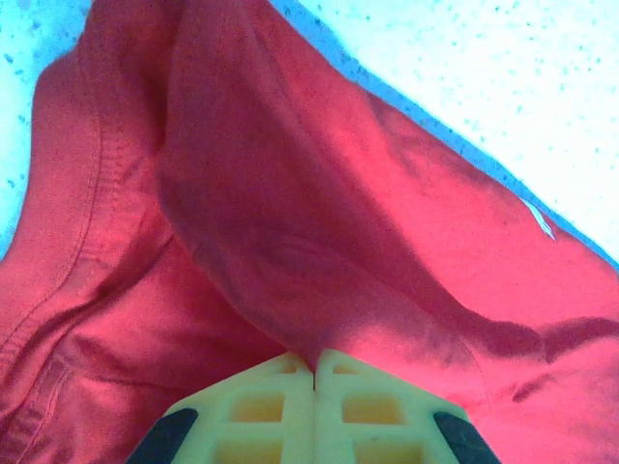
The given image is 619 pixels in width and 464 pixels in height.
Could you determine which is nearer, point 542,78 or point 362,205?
point 362,205

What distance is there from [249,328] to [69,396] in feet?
0.231

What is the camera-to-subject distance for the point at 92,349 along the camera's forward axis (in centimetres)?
14.0

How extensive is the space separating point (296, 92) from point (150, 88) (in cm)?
5.2

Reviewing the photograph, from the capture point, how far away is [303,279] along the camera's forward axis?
0.149 metres

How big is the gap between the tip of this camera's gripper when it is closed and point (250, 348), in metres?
0.072

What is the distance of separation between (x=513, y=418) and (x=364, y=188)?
0.746 feet

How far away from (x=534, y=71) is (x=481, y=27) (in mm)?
42

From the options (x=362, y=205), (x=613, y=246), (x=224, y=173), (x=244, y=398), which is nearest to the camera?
(x=244, y=398)

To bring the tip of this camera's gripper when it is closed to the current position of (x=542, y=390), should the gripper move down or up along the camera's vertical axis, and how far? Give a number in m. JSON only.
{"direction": "down", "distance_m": 0.080}

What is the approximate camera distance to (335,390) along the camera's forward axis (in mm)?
70

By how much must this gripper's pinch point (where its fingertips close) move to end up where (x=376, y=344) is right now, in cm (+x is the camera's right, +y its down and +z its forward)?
(2.8, 1.5, 7.1)

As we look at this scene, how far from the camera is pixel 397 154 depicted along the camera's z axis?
0.163m

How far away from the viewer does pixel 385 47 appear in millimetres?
154

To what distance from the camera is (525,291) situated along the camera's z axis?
0.231 m

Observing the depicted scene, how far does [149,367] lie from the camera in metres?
0.149

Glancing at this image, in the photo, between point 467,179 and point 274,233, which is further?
point 467,179

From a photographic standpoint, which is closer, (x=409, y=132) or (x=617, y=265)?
(x=409, y=132)

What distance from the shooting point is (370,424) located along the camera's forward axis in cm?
6.0

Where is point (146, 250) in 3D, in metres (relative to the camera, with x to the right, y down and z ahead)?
(-0.060, 0.007, 0.139)

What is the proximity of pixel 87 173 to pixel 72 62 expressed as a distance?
0.034 m

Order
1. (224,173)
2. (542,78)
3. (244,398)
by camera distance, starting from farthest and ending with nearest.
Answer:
(542,78) → (224,173) → (244,398)

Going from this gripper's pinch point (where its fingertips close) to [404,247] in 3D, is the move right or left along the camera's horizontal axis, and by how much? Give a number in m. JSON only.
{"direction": "right", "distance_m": 0.045}

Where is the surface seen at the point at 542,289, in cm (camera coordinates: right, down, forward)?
(14.7, 3.7, 23.6)

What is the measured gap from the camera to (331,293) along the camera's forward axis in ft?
0.505

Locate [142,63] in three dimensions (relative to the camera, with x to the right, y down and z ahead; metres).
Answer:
(-0.055, -0.055, 0.122)

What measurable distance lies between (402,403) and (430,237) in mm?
132
